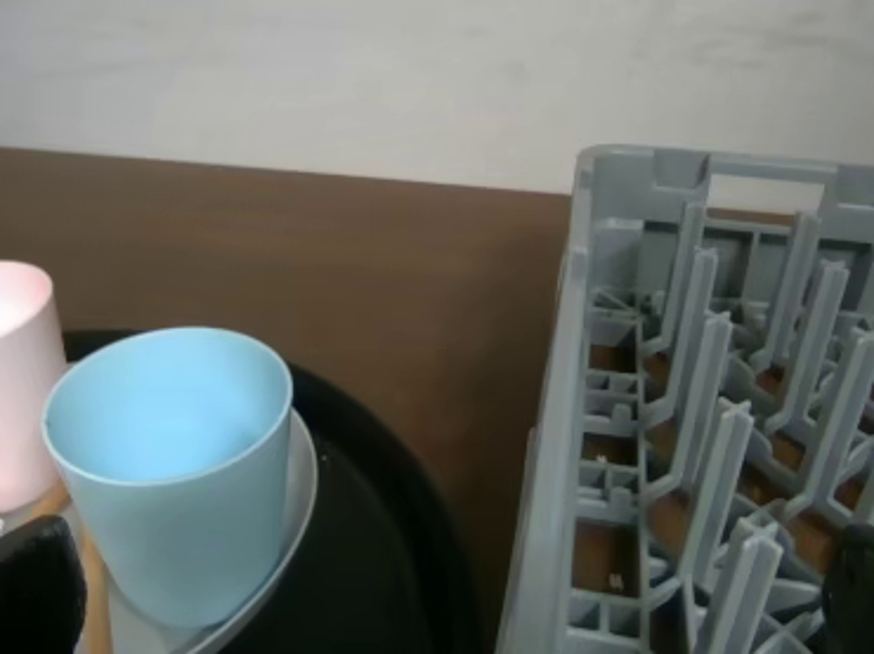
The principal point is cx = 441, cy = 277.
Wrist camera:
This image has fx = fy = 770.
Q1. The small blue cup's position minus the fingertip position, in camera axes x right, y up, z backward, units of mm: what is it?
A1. (-99, -13, -183)

